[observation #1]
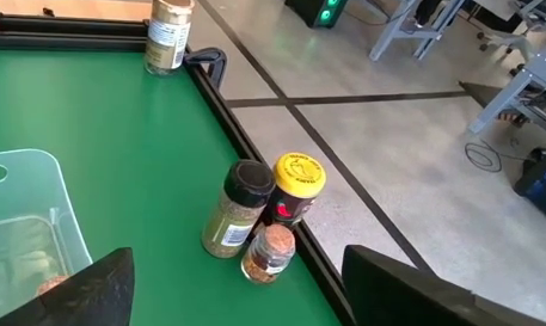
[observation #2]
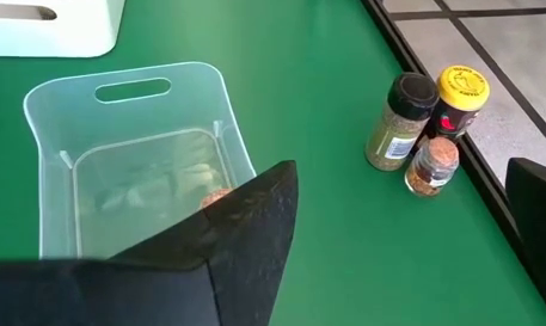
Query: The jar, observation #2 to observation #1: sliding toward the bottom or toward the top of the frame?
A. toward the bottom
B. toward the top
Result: A. toward the bottom
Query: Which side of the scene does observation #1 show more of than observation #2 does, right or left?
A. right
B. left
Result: A. right
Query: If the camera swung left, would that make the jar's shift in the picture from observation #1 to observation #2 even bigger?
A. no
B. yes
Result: B. yes
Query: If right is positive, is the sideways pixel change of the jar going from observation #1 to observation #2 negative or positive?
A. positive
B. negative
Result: A. positive
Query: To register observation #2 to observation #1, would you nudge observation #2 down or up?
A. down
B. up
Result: A. down
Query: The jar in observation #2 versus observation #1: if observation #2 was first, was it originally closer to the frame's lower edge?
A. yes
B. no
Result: B. no
